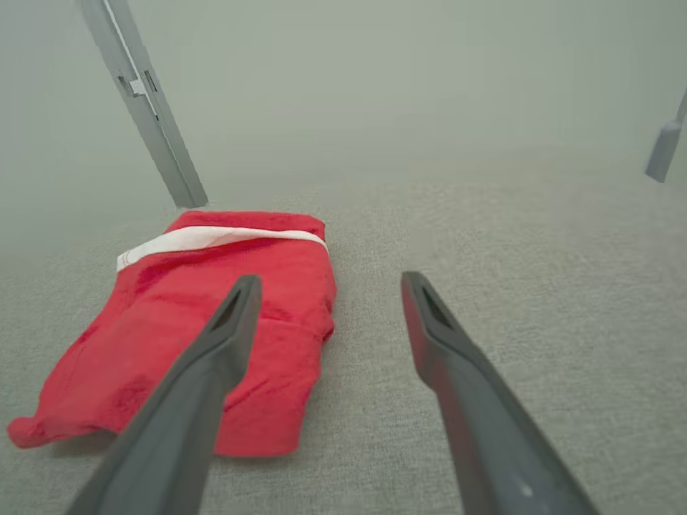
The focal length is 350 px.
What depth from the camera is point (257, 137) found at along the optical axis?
66.6 cm

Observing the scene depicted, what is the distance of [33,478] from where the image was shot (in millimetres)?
176

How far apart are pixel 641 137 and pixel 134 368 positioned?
0.942 meters

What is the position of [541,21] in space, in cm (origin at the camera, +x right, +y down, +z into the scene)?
(32.9, -39.2, 59.6)

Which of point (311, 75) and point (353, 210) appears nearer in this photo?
point (353, 210)

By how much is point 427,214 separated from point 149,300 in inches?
9.36

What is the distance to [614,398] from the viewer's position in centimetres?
17.9

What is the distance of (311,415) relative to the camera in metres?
0.189

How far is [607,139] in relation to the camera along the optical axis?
72.4 centimetres

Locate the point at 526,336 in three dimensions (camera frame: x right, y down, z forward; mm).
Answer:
(106, 46, 213)

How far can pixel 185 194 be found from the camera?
0.728m

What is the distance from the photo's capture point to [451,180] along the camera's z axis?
37.6cm

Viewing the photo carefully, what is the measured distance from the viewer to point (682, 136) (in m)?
0.747

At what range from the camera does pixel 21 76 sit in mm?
561

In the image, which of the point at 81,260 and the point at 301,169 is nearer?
the point at 81,260

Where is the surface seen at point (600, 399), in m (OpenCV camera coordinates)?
(0.126, 0.070, 0.180)

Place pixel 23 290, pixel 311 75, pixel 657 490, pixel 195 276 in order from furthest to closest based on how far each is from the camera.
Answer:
pixel 311 75 > pixel 23 290 > pixel 195 276 > pixel 657 490

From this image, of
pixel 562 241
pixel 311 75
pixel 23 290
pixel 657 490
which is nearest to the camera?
pixel 657 490

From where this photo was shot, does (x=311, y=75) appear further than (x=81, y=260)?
Yes

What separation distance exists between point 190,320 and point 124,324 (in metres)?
0.043

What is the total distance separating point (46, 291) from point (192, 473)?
14.04 inches

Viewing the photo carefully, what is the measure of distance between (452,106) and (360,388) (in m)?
0.613

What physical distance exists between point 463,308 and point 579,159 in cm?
26.4
